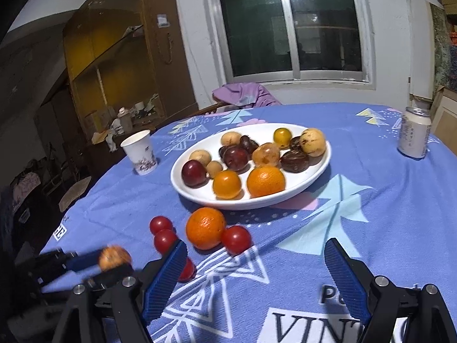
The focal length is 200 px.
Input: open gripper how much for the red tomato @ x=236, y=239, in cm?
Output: 3 centimeters
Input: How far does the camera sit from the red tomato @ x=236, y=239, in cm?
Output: 19 centimeters
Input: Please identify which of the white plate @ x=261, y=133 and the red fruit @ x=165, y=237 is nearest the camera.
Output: the red fruit
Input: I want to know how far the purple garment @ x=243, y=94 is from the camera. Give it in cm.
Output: 109 centimeters
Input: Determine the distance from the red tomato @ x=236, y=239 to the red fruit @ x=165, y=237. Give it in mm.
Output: 81 millimeters
